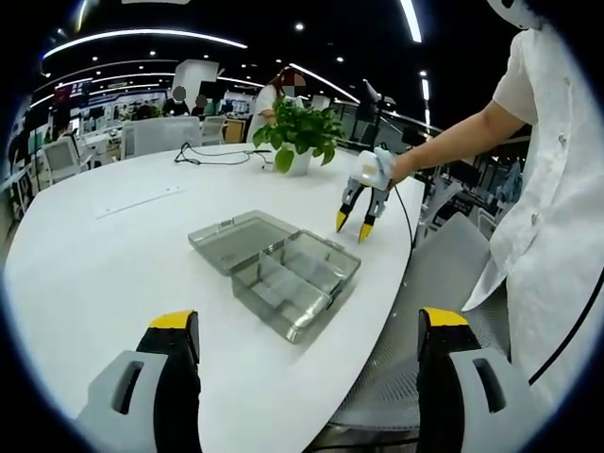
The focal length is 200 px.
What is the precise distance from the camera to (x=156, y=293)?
204 mm

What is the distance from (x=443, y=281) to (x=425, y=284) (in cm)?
4.0

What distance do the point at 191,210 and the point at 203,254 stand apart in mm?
197

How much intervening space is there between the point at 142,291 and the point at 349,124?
5633 mm

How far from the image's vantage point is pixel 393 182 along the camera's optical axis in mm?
387

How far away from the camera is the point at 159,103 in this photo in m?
3.468

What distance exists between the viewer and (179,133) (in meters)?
0.939

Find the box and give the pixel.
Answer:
(282,274)

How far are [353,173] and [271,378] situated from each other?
341 mm

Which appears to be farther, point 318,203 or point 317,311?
point 318,203

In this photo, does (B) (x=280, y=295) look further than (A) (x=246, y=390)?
Yes

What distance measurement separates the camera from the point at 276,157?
693 mm

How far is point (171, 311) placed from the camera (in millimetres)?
192

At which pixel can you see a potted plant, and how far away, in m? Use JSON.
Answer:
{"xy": [292, 137], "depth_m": 0.663}

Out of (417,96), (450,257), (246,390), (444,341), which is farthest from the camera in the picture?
(417,96)

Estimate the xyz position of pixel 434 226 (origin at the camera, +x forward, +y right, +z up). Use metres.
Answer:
(2.486, 1.873, -0.012)

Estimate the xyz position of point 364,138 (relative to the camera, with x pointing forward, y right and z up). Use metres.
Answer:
(1.950, 0.629, 0.943)

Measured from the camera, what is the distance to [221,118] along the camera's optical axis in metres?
2.438

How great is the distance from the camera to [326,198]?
0.628 meters
